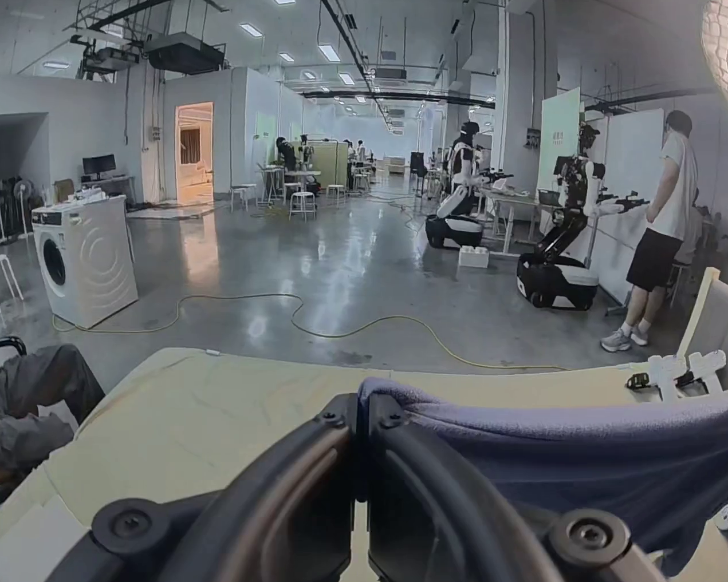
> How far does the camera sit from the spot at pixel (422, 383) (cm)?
About 92 centimeters
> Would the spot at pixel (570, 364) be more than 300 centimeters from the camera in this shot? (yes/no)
No
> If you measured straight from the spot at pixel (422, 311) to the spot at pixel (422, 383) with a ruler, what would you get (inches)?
About 58 inches
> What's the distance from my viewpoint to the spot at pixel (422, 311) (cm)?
About 237 centimeters
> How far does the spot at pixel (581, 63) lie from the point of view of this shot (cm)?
About 439 centimeters
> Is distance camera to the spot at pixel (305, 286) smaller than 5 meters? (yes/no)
Yes
